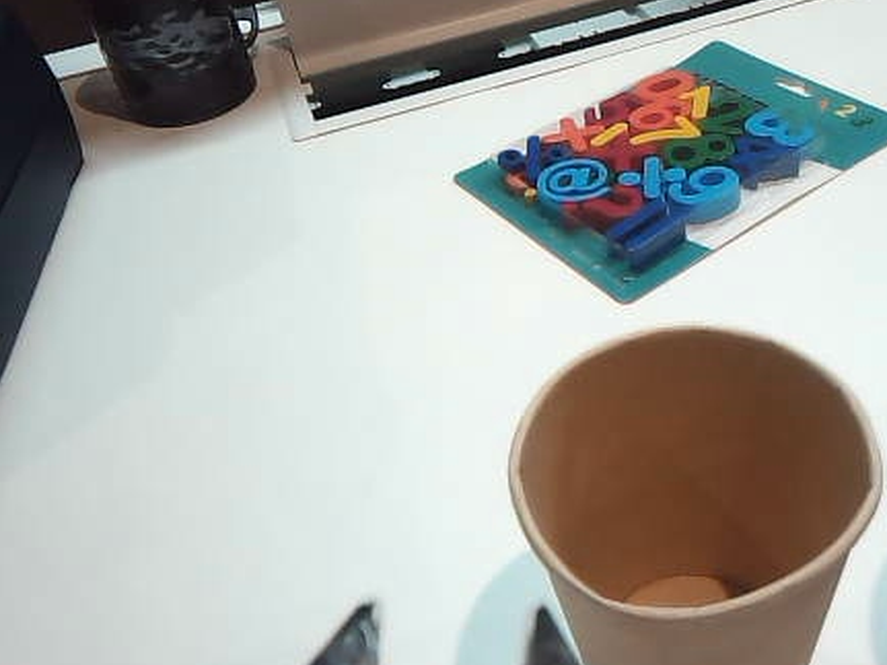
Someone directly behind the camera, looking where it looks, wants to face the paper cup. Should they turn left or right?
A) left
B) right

B

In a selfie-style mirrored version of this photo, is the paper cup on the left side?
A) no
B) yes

B

